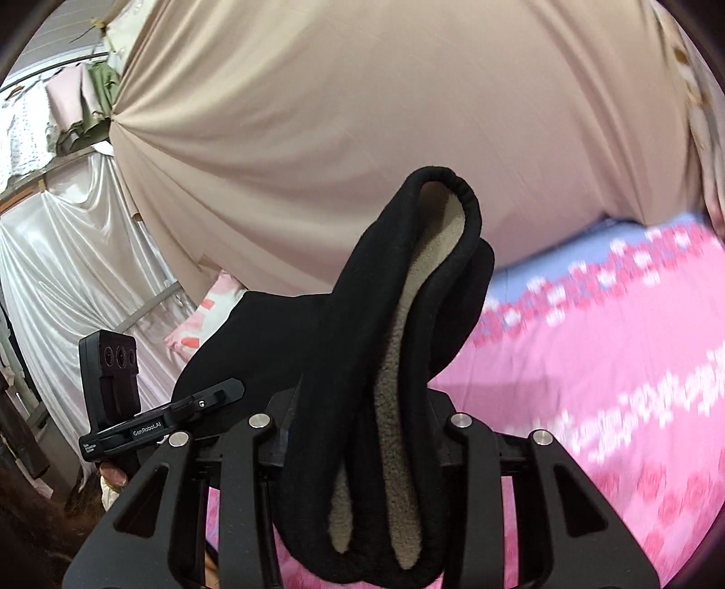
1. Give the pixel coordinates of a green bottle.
Not in the image.
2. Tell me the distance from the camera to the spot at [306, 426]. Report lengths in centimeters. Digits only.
7.2
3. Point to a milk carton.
Not in view.
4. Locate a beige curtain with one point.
[363, 113]
